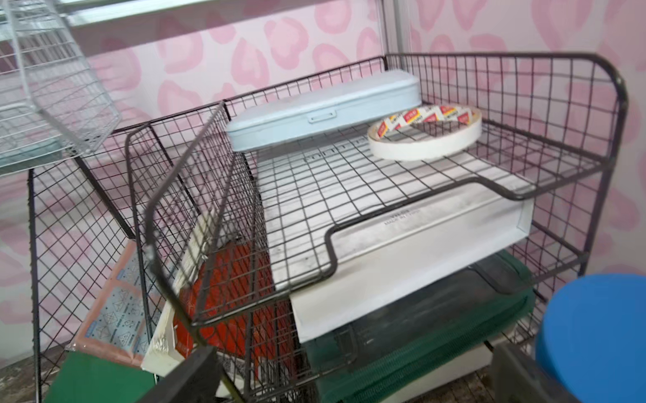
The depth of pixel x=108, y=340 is 302mm.
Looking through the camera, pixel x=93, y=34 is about 372mm away.
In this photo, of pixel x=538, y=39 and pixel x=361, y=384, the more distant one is pixel x=538, y=39.
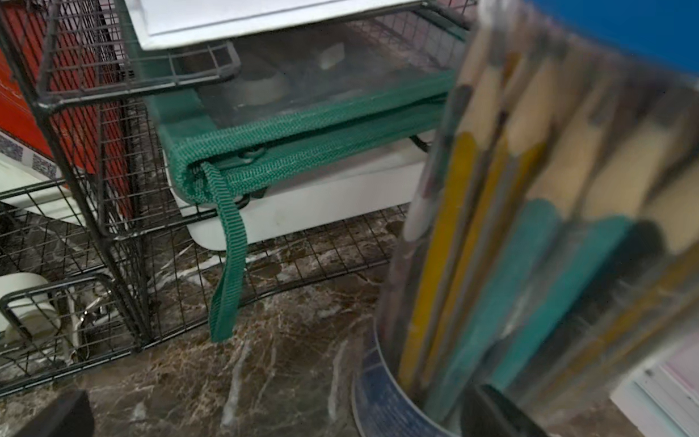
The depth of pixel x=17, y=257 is 218mm.
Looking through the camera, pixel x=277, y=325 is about 226mm away.
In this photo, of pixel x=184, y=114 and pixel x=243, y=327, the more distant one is pixel x=243, y=327.
